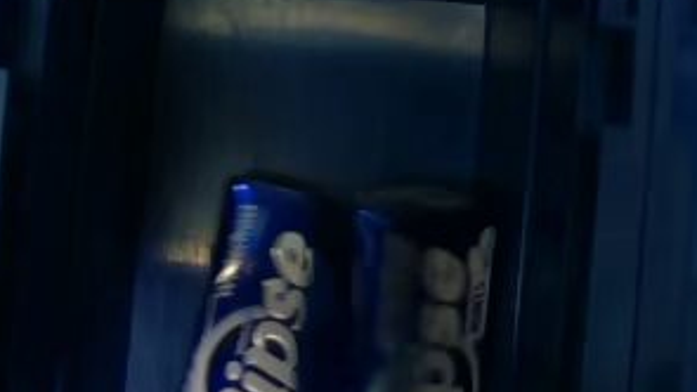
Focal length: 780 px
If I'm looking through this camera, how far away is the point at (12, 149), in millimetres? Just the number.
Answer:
112
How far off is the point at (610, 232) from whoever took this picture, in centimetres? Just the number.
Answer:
11.2
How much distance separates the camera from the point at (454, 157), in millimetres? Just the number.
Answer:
191
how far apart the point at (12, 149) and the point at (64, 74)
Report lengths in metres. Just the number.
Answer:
0.023
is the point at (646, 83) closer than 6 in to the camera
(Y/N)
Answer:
Y.
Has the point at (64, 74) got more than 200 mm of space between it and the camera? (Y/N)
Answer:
N.
